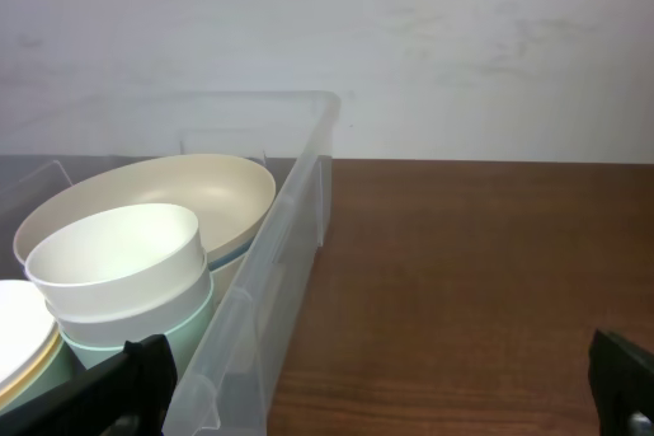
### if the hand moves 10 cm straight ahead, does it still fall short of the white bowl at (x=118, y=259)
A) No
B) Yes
B

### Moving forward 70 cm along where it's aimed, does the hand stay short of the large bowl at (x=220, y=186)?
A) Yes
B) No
B

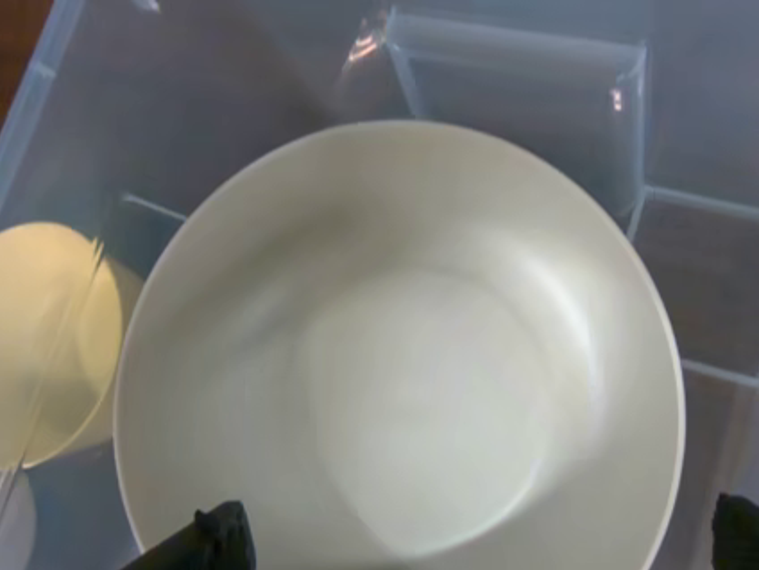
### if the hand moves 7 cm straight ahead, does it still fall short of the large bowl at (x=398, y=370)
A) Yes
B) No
A

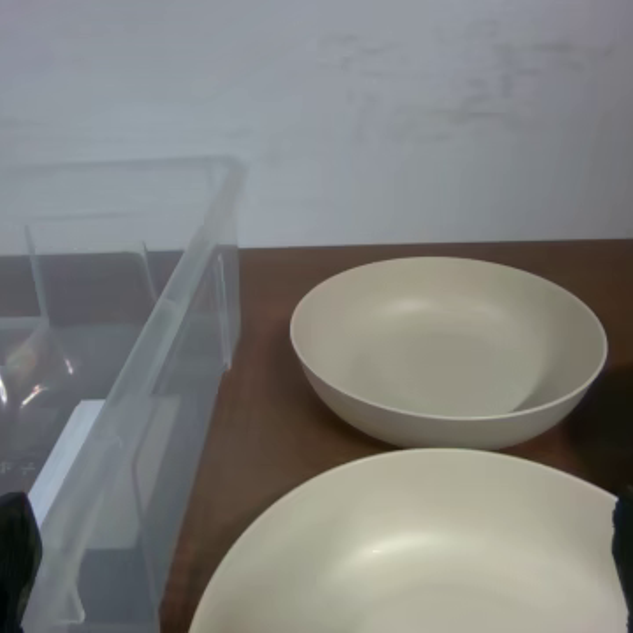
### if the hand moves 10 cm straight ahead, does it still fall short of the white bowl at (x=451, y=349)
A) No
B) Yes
B

